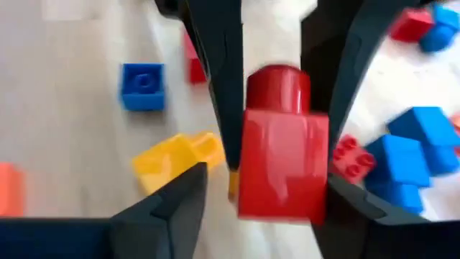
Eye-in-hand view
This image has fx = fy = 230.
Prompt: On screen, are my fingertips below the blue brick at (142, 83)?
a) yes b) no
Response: a

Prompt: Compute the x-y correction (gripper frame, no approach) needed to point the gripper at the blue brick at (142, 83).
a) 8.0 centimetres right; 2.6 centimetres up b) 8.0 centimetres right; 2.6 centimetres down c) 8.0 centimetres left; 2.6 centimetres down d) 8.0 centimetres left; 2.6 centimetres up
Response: d

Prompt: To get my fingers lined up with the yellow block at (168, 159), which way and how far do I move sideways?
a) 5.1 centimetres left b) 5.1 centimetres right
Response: a

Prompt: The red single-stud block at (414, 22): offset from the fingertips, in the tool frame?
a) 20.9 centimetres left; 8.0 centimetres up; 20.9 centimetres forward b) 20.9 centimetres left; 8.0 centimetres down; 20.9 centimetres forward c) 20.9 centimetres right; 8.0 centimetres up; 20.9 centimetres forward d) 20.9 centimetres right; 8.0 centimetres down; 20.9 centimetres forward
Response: c

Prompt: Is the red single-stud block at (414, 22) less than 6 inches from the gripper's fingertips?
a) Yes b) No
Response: b

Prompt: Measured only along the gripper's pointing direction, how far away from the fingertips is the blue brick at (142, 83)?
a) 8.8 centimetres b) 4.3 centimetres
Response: a

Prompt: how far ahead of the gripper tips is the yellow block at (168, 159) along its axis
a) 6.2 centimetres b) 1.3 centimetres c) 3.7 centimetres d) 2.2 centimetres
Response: c

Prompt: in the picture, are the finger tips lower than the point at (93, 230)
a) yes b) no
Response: b

